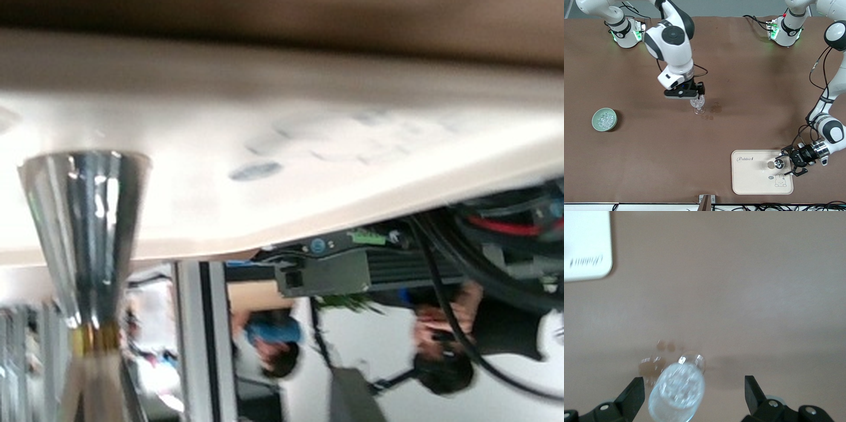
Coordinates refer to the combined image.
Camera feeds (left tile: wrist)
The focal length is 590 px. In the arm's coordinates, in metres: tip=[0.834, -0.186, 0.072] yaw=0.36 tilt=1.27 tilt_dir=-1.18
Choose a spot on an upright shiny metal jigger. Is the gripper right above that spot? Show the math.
Upright shiny metal jigger: at (86, 251)
Where the gripper would land: (163, 404)
Gap right in the image ≈ -0.017 m
Gap up in the image ≈ 0.002 m
Image right, in the arm's axes = (cos(yaw), sin(yaw)) = (cos(0.36), sin(0.36)) = (0.936, 0.352)
Image up, in the arm's axes = (-sin(yaw), cos(yaw)) = (-0.352, 0.936)
Move = gap right × image right + gap up × image up = -0.017 × (0.936, 0.352) + 0.002 × (-0.352, 0.936) = (-0.017, -0.004) m
New position = tip + move = (0.834, -0.186) + (-0.017, -0.004) = (0.817, -0.190) m
Distance to move = √((-0.017)² + (-0.004)²) = 0.017 m
Lined up (within 0.02 m)? 0.017 < 0.02, so yes
